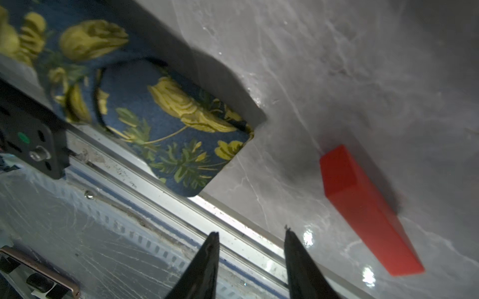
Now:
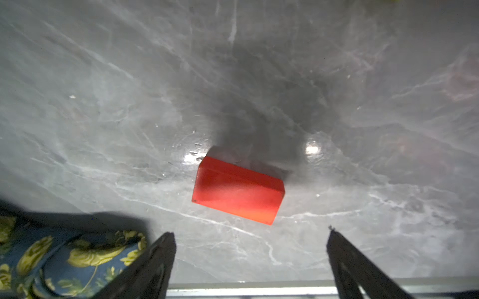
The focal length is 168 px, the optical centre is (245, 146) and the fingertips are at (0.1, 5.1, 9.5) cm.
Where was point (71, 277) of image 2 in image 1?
[142, 117]
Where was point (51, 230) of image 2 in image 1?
[120, 21]
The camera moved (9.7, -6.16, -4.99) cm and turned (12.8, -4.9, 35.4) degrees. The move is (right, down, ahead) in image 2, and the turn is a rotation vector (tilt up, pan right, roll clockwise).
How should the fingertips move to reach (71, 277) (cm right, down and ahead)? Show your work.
Same point in image 1: (142, 117)
Lens distortion: small
Corrected for the turn = (142, 117) rotated by (-12.8, 4.9, -35.4) degrees = (171, 212)
Disparity in x = 171 − 71 = 100 px
Pixels from centre = 171 − 245 = -74 px
Depth = (focal length × move right − pixels from centre × move ahead) / disparity = (168 × 9.7 − (-74) × (-4.99)) / 100 = (1629.6 − 369.26) / 100 = 1260.34 / 100 = 12.6 cm
Right of the camera ≈ -13.0 cm
Down from the camera ≈ 9.2 cm
From the fingertips = (right, down, depth) − fingertips = (-13.0, 9.2, 12.6) − (0.1, 5.1, 9.5) = (-13.1, 4.1, 3.1) cm
Would the fingertips close on that exact spot? no
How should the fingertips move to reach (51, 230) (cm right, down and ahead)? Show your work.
Same point in image 1: (120, 21)
Lens distortion: small, but non-square pixels can throw off triangulation
Estimated depth ≈ 14.6 cm
Right of the camera ≈ -16.9 cm
Down from the camera ≈ 6.8 cm
From the fingertips = (right, down, depth) − fingertips = (-16.9, 6.8, 14.6) − (0.1, 5.1, 9.5) = (-17.0, 1.7, 5.1) cm
Would the fingertips close on that exact spot? no
